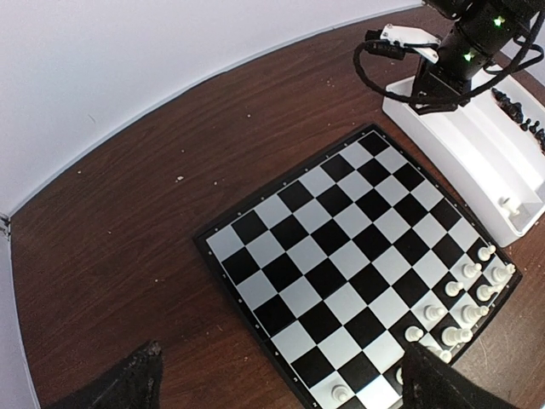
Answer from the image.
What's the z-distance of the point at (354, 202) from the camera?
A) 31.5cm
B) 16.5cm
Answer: A
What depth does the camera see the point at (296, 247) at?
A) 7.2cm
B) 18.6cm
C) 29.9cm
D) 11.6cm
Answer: C
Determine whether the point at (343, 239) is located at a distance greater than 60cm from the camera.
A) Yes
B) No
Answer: B
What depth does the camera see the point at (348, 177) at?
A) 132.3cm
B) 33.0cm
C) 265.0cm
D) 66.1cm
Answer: B
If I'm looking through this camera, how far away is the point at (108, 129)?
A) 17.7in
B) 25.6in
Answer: A
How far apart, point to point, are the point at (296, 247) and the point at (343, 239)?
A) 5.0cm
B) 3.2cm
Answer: A
